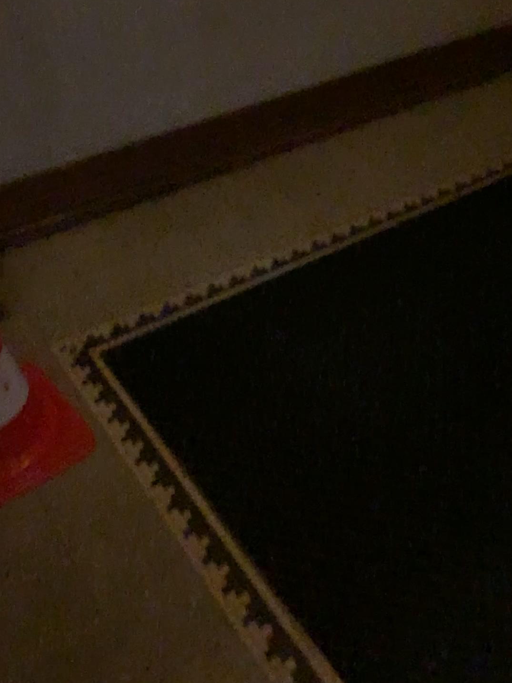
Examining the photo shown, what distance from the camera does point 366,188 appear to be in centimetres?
271

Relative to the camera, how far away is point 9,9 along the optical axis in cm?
210

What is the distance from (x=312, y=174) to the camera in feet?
9.13

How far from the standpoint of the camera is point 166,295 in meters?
2.28

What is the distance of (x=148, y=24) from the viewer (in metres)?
2.36

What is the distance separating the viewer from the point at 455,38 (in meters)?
3.16

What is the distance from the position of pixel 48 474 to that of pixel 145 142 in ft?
4.22

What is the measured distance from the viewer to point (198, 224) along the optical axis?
8.45 ft

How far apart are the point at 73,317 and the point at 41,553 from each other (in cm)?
78

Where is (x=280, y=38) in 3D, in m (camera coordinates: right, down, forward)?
(0.09, -1.10, 2.68)

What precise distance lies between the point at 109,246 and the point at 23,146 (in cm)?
41

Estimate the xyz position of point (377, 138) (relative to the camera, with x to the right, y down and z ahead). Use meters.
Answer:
(0.48, -0.81, 2.97)

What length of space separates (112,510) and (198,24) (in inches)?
63.7

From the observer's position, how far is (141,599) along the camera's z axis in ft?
5.11

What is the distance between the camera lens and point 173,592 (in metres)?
1.56

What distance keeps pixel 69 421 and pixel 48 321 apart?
1.35 feet

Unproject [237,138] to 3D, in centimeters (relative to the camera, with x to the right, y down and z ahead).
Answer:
(-7, -76, 279)
